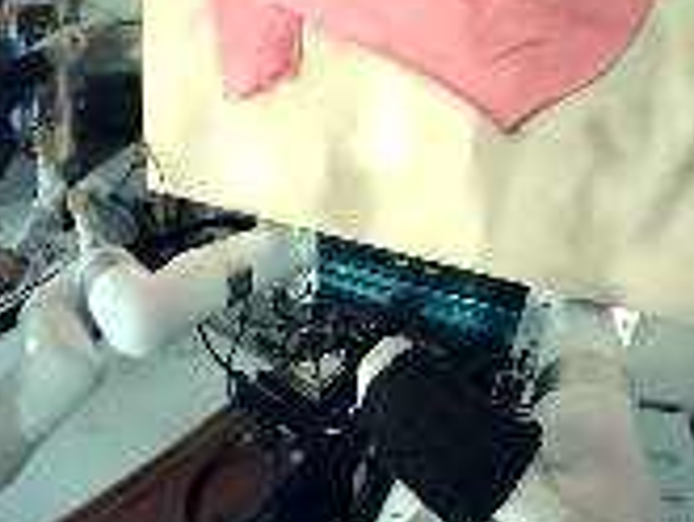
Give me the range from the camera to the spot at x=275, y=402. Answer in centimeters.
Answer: It's about 28.2 centimeters away.
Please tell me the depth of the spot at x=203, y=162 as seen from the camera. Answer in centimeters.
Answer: Somewhere near 54.2 centimeters.
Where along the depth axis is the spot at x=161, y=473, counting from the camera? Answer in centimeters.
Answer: Roughly 114.7 centimeters from the viewpoint.
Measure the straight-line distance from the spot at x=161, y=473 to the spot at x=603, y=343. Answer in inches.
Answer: Around 65.3 inches, point to point.
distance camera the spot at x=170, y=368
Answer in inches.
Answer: The depth is 69.5 inches.
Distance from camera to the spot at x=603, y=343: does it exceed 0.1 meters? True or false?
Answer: true
